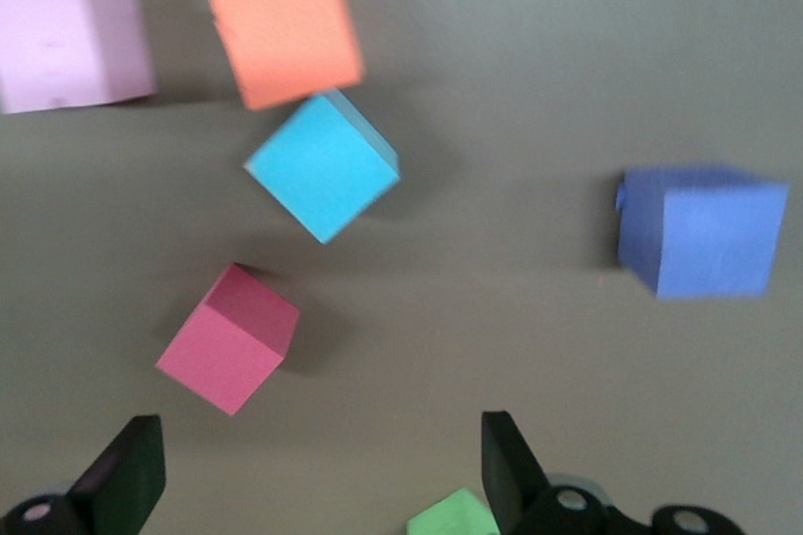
Camera's-eye view: which sideways move, left or right, would carry the gripper clear of the reddish-pink cube located at x=233, y=340?
1. right
2. left
=> 1
To nudge the purple block located at x=63, y=42 with the gripper, which way should the gripper head, left or right, from the camera's view?
1. right
2. left
=> 2
Pushing the reddish-pink cube located at x=233, y=340 away from the purple block located at x=63, y=42: left or right, camera view?
1. left
2. right
=> 2
If you cropped rows off the bottom of the photo one at a time, which of the purple block located at x=63, y=42 or the light blue cube located at x=326, y=164 would disappear first?
1. the purple block
2. the light blue cube
=> 2
